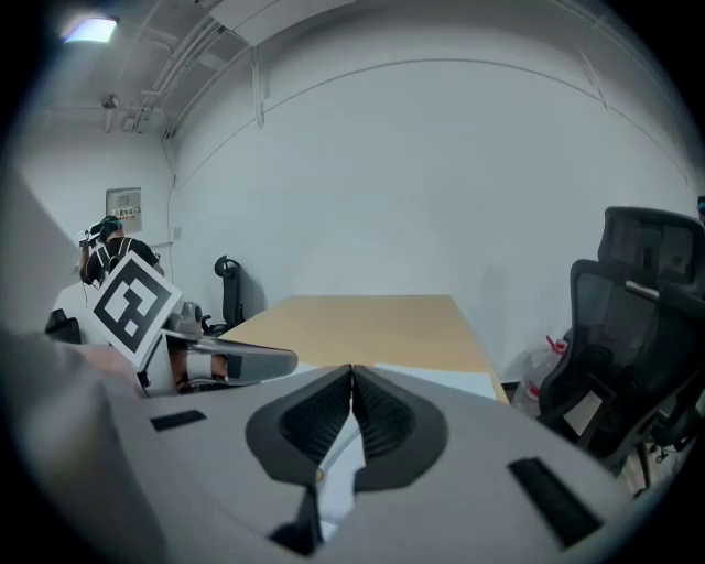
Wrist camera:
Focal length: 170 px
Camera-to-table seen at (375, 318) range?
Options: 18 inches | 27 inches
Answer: 27 inches
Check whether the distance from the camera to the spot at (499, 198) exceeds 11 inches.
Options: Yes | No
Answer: Yes
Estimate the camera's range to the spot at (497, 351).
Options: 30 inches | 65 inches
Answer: 30 inches
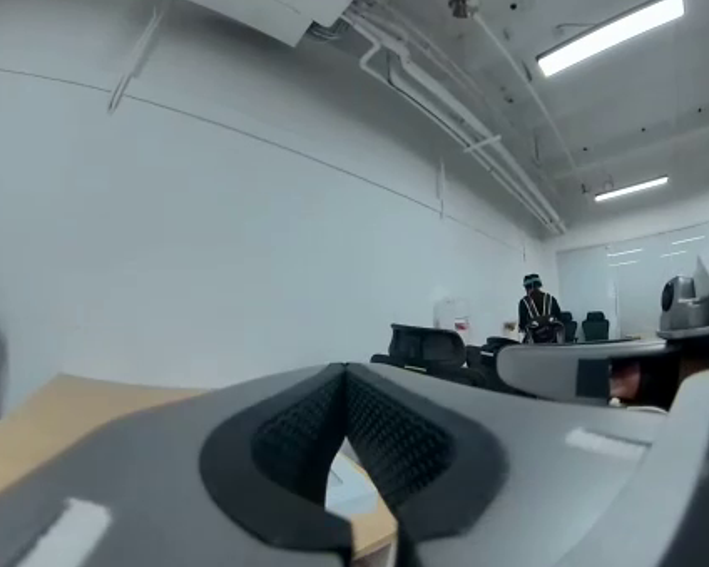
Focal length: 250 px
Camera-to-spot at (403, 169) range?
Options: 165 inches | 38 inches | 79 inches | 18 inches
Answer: 79 inches
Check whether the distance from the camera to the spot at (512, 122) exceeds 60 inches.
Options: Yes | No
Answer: Yes
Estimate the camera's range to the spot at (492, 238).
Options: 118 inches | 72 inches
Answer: 118 inches
